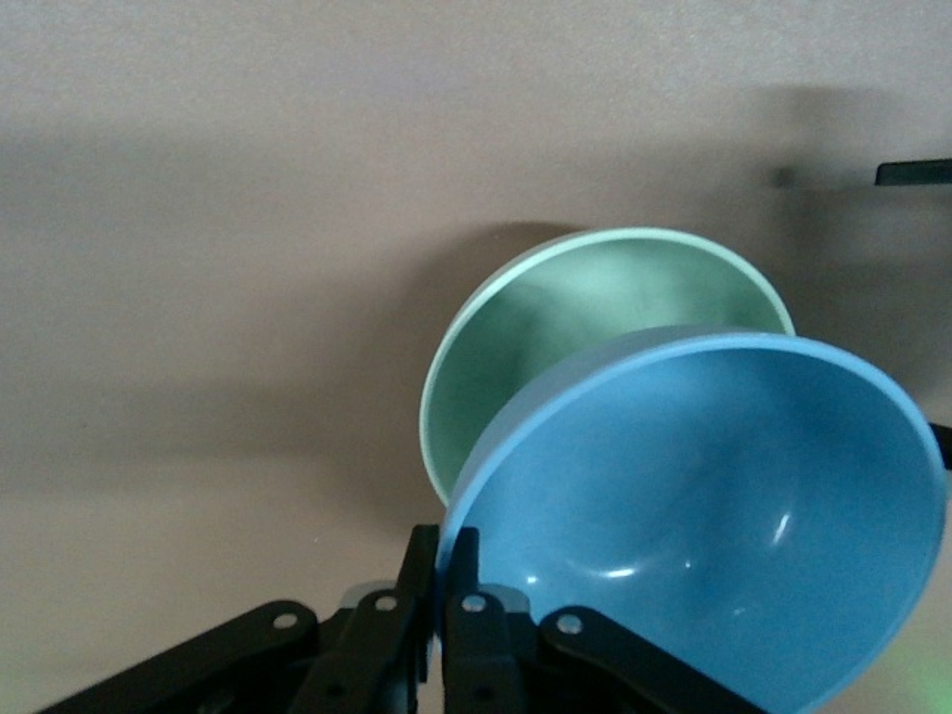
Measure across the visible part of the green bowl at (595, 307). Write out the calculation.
True size ≈ 11.4 cm
Opposite edges: (420, 409), (737, 255)
Size in the image = √((737 − 420)² + (409 − 255)²) = 352 px
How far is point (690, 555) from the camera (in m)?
0.19
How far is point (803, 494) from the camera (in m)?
0.17
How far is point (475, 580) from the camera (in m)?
0.13
